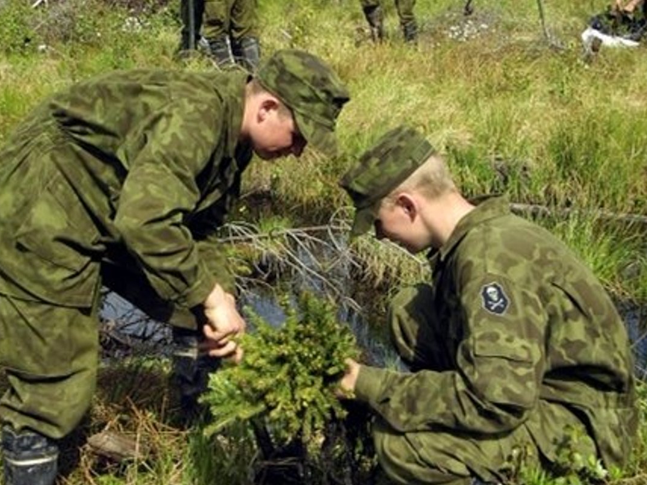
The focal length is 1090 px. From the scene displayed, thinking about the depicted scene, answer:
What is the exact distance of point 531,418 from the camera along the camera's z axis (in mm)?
2918

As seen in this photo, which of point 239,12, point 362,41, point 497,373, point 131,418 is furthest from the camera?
point 362,41

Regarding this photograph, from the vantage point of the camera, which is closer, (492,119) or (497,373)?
(497,373)

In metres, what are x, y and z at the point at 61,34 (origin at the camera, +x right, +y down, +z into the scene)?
(-2.68, -2.12, 11.15)

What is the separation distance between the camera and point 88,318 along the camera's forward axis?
3335mm

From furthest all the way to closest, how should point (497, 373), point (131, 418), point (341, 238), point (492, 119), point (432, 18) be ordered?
point (432, 18) → point (492, 119) → point (341, 238) → point (131, 418) → point (497, 373)

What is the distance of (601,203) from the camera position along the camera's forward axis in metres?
6.49

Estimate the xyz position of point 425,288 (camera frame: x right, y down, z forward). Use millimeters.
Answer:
(326, 146, 3487)

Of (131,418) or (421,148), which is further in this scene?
(131,418)

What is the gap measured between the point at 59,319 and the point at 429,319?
1117 mm

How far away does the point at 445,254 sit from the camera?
291 cm

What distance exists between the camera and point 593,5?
13.7 meters

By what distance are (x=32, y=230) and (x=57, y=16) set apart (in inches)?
348

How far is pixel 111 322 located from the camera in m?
5.00

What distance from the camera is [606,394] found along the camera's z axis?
2977 mm

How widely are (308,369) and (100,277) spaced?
93cm

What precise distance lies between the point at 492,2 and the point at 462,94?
6.71m

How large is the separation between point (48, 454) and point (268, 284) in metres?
2.48

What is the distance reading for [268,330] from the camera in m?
2.89

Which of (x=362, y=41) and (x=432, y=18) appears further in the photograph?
(x=432, y=18)

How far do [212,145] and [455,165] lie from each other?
387 cm

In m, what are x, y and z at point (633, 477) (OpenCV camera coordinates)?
(0.91, 0.69, 3.22)

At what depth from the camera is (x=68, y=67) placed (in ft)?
29.4
